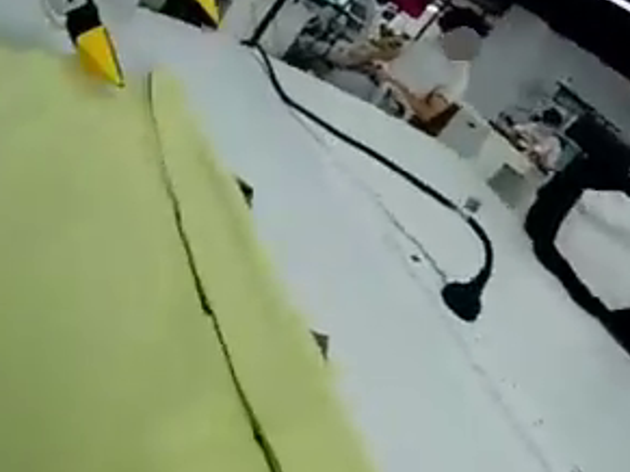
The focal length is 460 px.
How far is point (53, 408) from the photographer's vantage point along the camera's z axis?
121 mm

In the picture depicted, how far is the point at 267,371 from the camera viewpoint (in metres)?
0.19

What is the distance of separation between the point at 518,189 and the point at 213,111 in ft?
12.52

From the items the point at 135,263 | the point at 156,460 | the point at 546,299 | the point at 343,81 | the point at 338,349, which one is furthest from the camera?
the point at 343,81

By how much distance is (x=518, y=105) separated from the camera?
5349 mm

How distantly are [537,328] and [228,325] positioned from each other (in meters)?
0.39

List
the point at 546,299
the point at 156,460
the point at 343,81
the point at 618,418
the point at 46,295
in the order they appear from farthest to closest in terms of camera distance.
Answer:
the point at 343,81
the point at 546,299
the point at 618,418
the point at 46,295
the point at 156,460

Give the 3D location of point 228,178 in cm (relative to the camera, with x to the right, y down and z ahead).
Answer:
(-5.8, -3.9, 30.1)

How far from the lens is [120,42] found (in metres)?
0.41

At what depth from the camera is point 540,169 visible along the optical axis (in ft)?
12.46

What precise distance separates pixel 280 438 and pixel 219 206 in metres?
0.15

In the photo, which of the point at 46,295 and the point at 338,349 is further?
the point at 338,349

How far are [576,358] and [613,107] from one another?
212.49 inches

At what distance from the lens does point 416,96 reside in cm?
228.3

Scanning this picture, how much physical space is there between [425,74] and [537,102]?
3.75 meters

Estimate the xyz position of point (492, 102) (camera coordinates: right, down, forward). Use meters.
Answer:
(2.273, -1.843, 5.582)

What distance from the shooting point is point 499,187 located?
3649mm

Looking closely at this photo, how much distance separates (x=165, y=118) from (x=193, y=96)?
92 millimetres

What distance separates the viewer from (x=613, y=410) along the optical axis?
410mm

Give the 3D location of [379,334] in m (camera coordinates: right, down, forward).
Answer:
(0.039, 0.060, 0.270)

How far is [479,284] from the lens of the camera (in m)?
0.35

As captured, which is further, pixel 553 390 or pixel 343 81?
pixel 343 81

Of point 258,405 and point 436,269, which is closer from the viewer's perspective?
point 258,405
